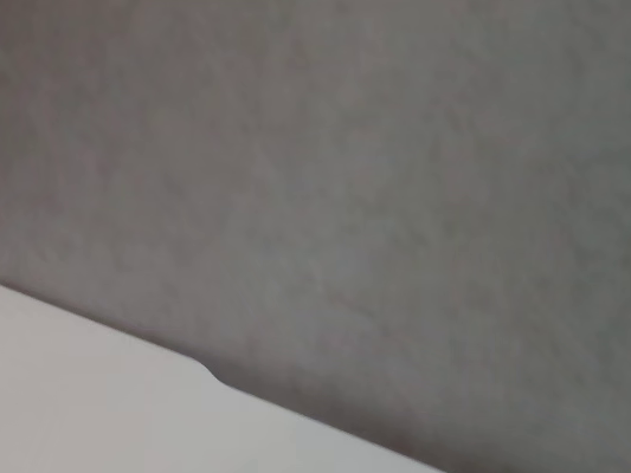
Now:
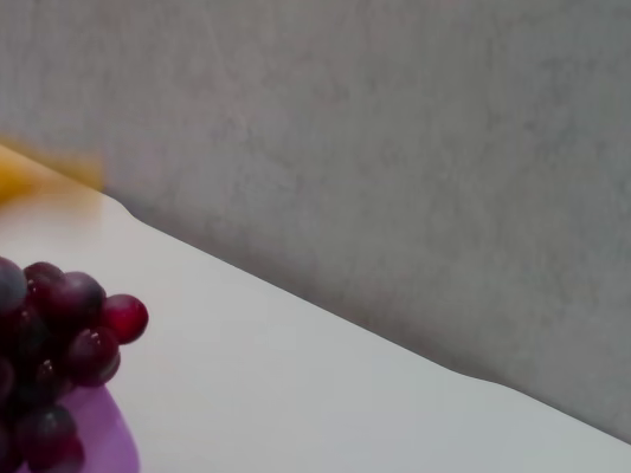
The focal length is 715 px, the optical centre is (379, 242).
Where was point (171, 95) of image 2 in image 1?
[243, 254]
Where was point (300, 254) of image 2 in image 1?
[391, 403]
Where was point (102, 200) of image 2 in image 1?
[185, 365]
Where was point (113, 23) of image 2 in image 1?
[178, 189]
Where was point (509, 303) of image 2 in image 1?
[623, 444]
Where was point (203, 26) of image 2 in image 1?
[268, 186]
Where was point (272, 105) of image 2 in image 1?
[346, 257]
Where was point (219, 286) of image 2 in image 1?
[317, 457]
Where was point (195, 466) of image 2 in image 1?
out of view
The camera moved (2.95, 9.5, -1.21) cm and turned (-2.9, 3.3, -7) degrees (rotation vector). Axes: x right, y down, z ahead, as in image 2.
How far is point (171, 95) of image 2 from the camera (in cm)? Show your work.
In image 1: (243, 254)
Lens distortion: small
Without the rotation = (243, 254) rotated by (2.9, -3.3, 7) degrees = (202, 198)
Shift in y = 198 - 95 = 103 px
Pixels from centre = 198 - 242 = -44 px
Depth = (focal length * move down - pixels from centre * move ahead) / shift = (715 * 9.5 - (-44) * (-1.21)) / 103 = (6792.5 - 53.24) / 103 = 6739.26 / 103 = 65.4 cm
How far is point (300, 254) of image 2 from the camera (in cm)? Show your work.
In image 1: (391, 403)
Lens distortion: small
Without the rotation = (391, 403) rotated by (2.9, -3.3, 7) degrees = (333, 363)
Shift in y = 363 - 254 = 109 px
Pixels from centre = 363 - 242 = 121 px
Depth = (focal length * move down - pixels from centre * move ahead) / shift = (715 * 9.5 - 121 * (-1.21)) / 109 = (6792.5 - (-146.41)) / 109 = 6938.91 / 109 = 63.7 cm
